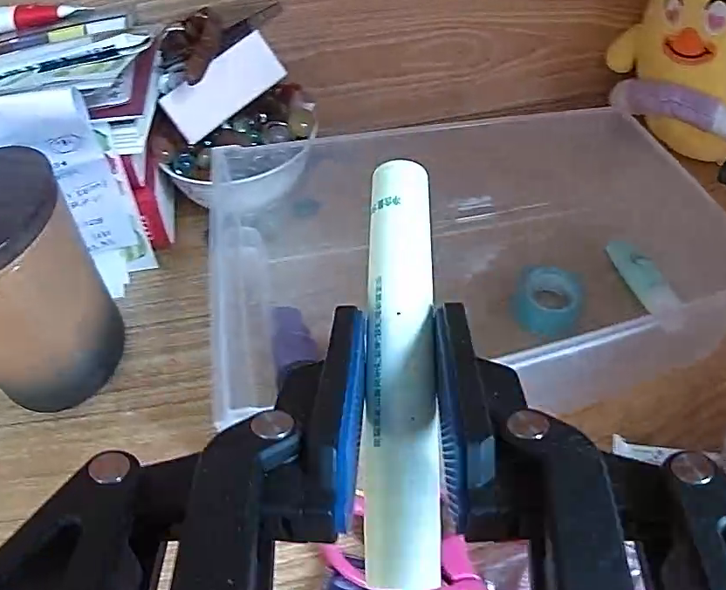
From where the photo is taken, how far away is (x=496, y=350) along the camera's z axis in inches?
11.04

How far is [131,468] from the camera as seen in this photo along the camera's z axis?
0.07 meters

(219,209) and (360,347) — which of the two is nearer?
(360,347)

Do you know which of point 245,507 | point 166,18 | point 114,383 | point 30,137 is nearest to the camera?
point 245,507

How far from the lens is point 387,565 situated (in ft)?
0.34

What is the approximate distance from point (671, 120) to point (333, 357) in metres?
0.37

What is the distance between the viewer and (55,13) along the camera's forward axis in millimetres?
262

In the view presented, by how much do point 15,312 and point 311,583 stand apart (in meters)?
0.17

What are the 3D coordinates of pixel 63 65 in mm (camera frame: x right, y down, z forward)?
(-152, -104, 218)

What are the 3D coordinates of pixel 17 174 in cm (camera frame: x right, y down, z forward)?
(-15.8, -4.6, 20.3)

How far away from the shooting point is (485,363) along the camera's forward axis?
0.10 metres

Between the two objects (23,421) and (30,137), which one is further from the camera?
(23,421)

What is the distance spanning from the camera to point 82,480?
0.07 metres

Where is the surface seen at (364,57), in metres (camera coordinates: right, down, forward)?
(-0.001, -0.175, 0.370)

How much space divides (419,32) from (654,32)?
19.7 cm

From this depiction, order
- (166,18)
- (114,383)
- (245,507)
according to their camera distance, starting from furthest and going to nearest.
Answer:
(166,18), (114,383), (245,507)

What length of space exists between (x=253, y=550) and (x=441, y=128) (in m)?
0.27

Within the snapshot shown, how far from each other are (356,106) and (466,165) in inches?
5.06

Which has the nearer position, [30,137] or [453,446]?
[453,446]

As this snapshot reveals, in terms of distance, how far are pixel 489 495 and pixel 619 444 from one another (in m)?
0.20

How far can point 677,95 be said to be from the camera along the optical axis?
31.8cm

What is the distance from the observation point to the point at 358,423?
10.0 cm

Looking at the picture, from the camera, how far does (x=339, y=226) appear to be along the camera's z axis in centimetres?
33.5
